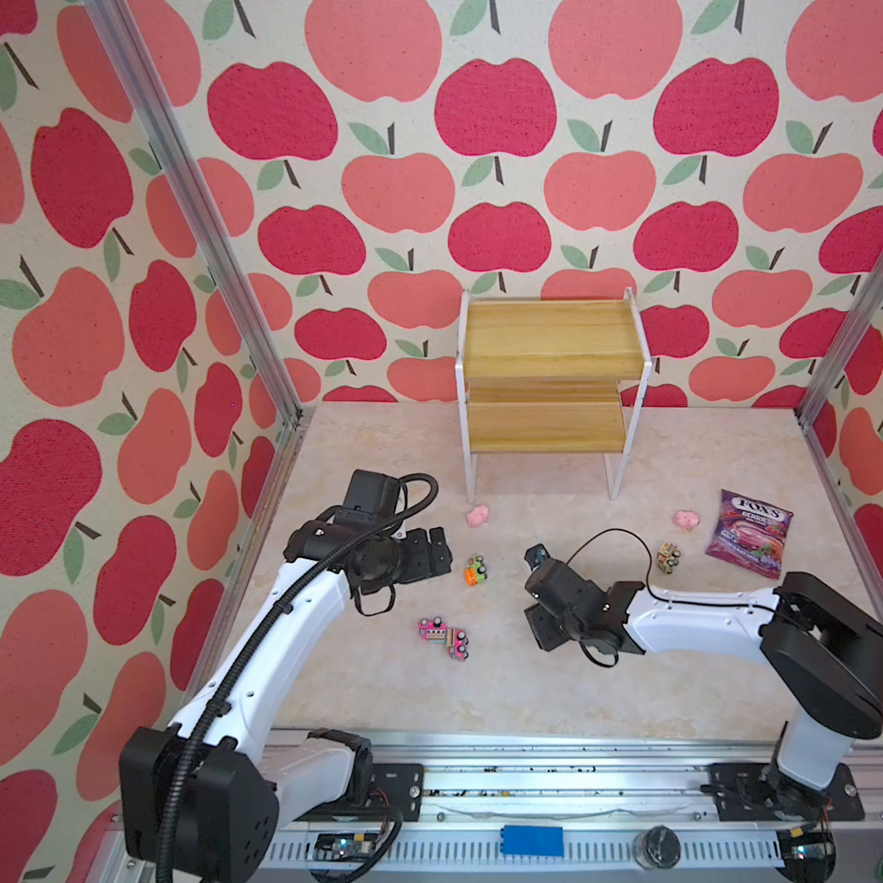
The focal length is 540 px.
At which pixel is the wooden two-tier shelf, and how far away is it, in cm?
(537, 377), 81.9 cm
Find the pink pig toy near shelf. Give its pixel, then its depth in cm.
(477, 517), 102.9 cm
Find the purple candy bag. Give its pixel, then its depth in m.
(748, 533), 0.998 m
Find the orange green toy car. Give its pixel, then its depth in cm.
(475, 572), 95.2 cm
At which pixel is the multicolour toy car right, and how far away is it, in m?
(667, 555), 0.970 m
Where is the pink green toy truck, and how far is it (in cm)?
(457, 639), 87.4 cm
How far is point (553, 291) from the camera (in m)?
1.06
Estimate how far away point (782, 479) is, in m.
1.12
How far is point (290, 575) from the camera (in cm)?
52.5
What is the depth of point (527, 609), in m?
0.82
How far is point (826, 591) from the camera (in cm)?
50.4
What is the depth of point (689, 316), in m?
1.09
